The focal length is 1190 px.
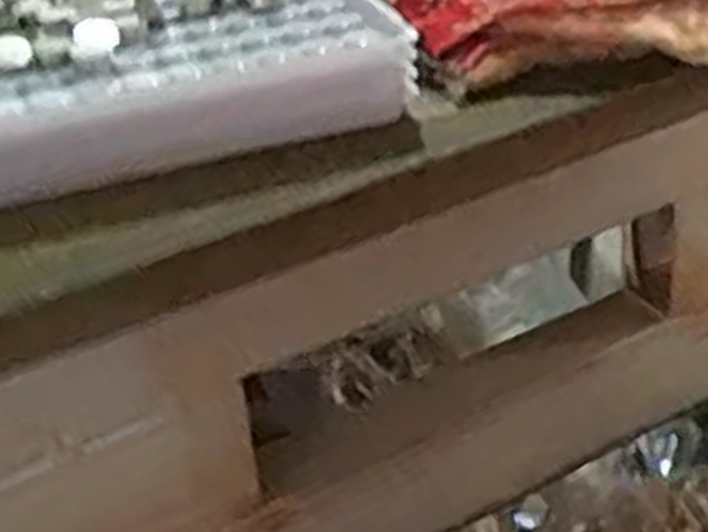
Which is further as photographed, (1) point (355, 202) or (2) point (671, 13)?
(2) point (671, 13)

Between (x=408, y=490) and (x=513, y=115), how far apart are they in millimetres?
135

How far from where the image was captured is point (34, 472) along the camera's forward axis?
0.302 meters

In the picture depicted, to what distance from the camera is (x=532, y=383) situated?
1.304 ft

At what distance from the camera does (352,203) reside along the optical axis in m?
0.283

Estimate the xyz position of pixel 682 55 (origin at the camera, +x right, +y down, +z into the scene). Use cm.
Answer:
(9.1, -5.8, 32.4)

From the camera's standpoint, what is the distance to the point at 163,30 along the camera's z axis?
1.049 ft

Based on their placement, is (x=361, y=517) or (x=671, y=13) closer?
(x=671, y=13)

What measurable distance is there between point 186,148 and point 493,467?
0.549 feet

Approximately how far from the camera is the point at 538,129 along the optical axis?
30.7 cm

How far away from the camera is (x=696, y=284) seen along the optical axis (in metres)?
0.416

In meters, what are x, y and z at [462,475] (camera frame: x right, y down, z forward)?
(0.036, 0.069, 0.392)

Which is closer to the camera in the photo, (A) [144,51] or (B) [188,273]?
(B) [188,273]

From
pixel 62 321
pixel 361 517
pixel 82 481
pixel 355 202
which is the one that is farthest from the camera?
pixel 361 517

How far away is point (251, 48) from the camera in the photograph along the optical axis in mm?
309

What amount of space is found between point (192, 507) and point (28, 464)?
0.179 feet

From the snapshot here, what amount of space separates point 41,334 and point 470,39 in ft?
0.485

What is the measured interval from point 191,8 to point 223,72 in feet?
0.150

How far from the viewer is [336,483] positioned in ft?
1.194

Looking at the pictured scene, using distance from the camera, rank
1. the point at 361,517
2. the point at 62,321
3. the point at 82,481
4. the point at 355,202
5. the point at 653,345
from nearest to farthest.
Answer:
the point at 62,321, the point at 355,202, the point at 82,481, the point at 361,517, the point at 653,345

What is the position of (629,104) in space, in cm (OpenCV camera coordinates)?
(7.5, -4.4, 32.2)

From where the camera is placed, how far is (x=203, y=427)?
1.068ft

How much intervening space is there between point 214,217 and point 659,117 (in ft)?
0.441
